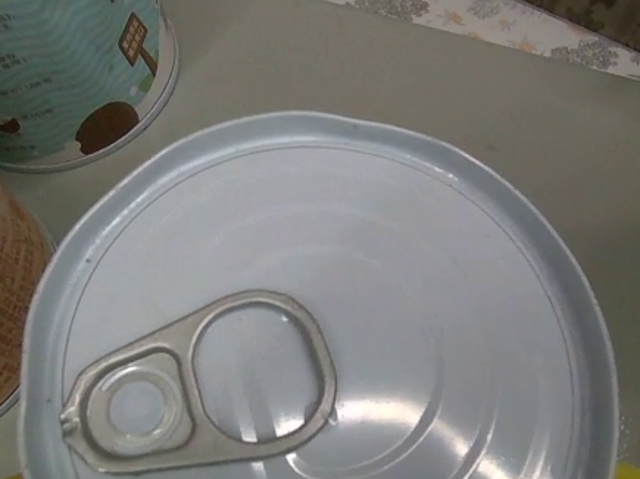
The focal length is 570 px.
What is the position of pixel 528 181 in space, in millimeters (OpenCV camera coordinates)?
(56, -16, 157)

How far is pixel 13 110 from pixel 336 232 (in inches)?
4.13

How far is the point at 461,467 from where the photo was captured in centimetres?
6.6

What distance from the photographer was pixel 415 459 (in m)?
0.07

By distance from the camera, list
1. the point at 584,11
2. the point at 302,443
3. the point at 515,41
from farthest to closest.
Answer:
the point at 584,11, the point at 515,41, the point at 302,443

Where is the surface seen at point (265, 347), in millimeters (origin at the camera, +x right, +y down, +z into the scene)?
(-7, 14, 73)

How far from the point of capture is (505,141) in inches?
6.41

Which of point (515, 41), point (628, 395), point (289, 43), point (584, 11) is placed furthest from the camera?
point (584, 11)

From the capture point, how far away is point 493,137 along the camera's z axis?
0.16 m

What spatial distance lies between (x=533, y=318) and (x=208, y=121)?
12.3cm

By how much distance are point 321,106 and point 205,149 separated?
9.0 centimetres

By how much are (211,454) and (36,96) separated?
11.2 centimetres

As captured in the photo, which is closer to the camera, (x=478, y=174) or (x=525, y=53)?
(x=478, y=174)

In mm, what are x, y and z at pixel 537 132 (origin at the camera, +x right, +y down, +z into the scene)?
(61, -30, 163)

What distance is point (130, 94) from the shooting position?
0.526 feet

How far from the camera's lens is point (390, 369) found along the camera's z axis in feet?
0.23

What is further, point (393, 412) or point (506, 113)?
point (506, 113)

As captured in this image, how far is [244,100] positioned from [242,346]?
0.12 metres

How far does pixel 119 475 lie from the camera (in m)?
0.07

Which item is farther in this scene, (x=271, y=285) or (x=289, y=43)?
(x=289, y=43)

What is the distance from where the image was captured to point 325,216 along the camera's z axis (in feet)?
0.27

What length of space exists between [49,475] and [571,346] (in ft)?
0.22

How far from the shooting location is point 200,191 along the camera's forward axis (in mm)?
85
